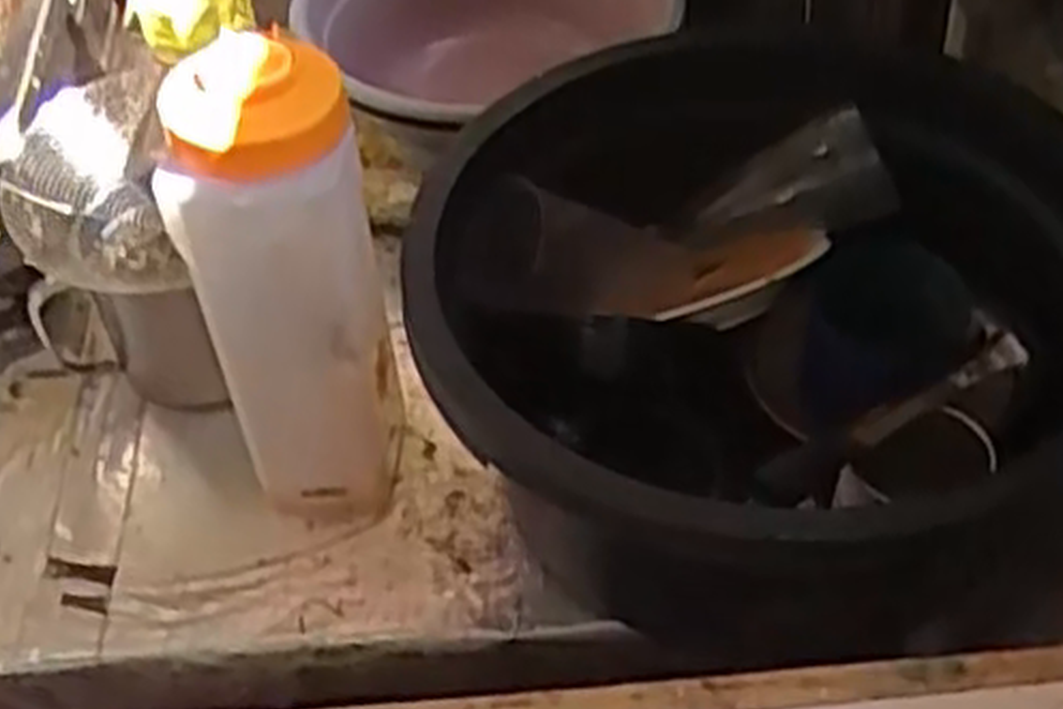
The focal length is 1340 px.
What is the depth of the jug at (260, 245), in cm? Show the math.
Endpoints: (228, 30), (319, 516)
True span ~ 29.2 cm
Apparent span = sqrt((319 - 228)**2 + (516 - 30)**2) = 494 px
Depth = focal length * true span / apparent span = 1340 * 29.2 / 494 = 79.2 cm
